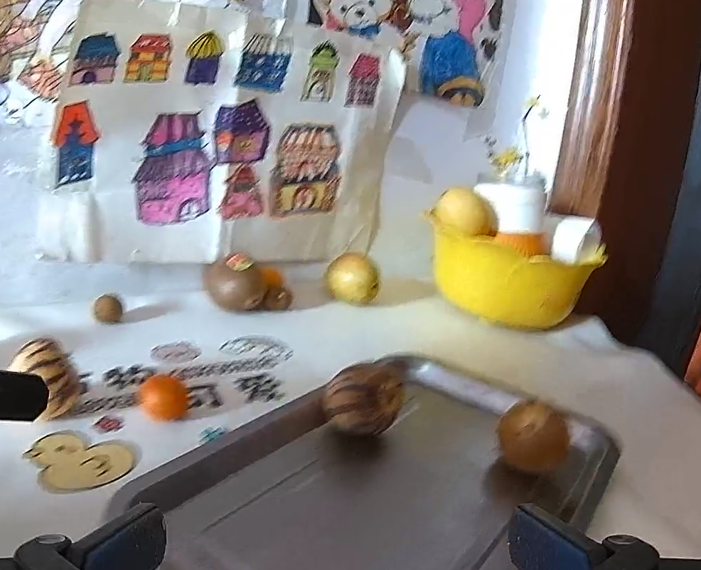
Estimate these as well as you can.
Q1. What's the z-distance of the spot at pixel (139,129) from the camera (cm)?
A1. 46.2 centimeters

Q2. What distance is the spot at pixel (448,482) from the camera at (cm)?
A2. 30.6 centimeters

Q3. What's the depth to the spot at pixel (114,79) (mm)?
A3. 430 millimeters

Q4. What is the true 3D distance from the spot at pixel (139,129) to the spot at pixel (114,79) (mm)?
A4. 57 millimeters

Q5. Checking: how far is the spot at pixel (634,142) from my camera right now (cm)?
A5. 60.7 centimeters

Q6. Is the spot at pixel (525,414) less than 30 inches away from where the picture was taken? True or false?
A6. true

